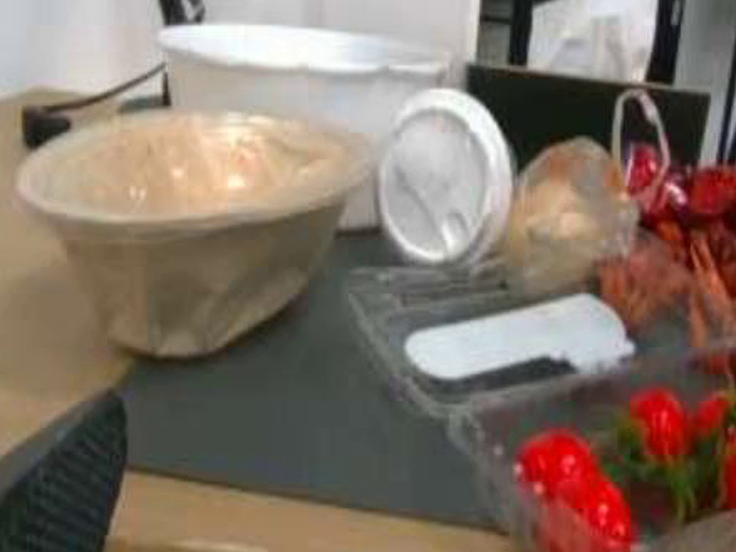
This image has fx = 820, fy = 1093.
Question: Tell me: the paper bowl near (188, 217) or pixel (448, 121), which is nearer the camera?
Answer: paper bowl near (188, 217)

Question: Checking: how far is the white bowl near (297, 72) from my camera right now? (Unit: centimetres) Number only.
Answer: 50.3

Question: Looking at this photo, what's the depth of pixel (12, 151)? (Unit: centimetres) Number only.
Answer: 67.1

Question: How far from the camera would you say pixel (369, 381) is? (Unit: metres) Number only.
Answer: 0.372

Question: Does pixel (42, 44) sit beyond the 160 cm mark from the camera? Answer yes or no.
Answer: No

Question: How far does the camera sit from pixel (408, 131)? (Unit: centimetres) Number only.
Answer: 47.8

